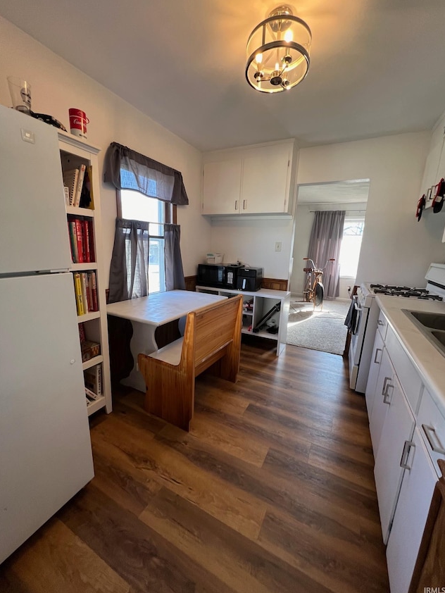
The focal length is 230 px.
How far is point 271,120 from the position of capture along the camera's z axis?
2.15m

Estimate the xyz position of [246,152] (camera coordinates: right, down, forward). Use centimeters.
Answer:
(29, -175, 278)

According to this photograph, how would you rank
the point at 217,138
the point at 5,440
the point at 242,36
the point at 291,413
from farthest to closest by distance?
1. the point at 217,138
2. the point at 291,413
3. the point at 242,36
4. the point at 5,440

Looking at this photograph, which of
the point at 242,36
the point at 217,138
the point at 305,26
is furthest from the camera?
the point at 217,138

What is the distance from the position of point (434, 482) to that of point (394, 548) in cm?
51

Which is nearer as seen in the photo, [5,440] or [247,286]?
[5,440]

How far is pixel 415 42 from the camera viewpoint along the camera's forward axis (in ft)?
4.20

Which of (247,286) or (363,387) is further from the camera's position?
(247,286)

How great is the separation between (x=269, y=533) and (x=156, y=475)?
2.15 ft

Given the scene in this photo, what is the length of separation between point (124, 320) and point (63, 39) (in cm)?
195

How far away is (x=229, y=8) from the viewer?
1.14m

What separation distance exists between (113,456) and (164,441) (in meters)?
0.31

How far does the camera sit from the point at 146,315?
1.73 meters

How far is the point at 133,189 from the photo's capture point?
2.08 metres

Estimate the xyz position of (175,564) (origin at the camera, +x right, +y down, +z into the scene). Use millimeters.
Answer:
(-197, 1125, 967)

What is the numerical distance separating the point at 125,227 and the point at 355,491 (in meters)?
2.48

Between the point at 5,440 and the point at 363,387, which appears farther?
the point at 363,387

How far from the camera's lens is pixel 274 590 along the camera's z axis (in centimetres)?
91

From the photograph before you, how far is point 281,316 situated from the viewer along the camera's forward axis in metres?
2.77

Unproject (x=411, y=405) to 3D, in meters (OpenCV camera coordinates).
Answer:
(0.76, 0.43, 0.92)

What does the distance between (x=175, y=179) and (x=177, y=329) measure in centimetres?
174

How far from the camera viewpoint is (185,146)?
272cm

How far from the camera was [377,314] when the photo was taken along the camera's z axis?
197 cm
